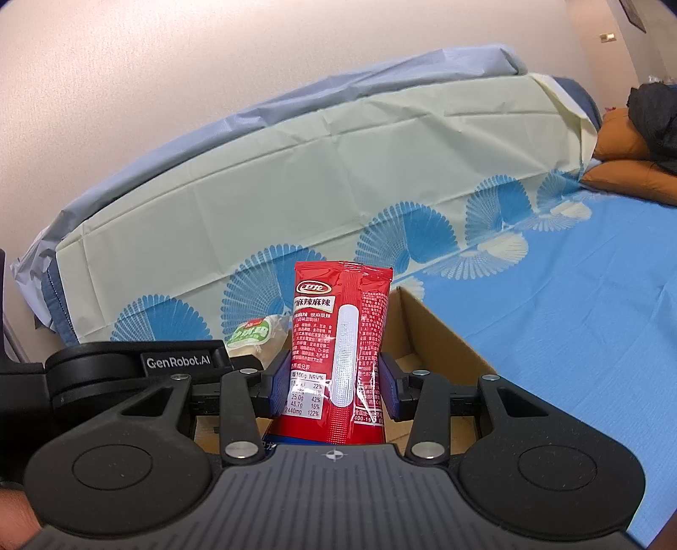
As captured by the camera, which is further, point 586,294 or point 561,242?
point 561,242

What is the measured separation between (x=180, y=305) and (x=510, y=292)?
0.658 m

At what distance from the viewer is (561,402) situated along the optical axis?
0.272 meters

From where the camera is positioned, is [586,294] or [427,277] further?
[427,277]

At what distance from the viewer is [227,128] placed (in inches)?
25.00

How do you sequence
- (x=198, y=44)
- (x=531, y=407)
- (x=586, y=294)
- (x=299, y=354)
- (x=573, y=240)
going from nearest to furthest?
(x=531, y=407) < (x=299, y=354) < (x=586, y=294) < (x=573, y=240) < (x=198, y=44)

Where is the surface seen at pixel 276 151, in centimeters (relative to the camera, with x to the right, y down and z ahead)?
(-12.9, -29.0, 64.6)

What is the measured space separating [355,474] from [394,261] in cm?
68.2

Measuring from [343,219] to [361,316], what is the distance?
0.549 metres

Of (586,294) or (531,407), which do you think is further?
(586,294)

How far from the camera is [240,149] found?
2.085 feet

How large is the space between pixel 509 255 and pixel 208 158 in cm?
70.1

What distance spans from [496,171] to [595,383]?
2.121ft

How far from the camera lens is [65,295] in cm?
55.5

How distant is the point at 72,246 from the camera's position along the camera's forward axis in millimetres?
565

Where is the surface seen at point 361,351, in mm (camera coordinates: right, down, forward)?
(12, 31, 141)

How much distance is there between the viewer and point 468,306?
20.63 inches

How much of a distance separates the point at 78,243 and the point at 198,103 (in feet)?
1.545

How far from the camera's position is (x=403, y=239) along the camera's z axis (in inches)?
28.02

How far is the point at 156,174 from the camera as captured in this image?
0.616m

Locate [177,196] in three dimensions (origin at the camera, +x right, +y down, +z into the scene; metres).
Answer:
(-0.344, -0.188, 0.612)

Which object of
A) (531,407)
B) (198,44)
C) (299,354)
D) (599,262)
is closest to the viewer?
(531,407)

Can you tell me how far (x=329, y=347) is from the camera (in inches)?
5.60
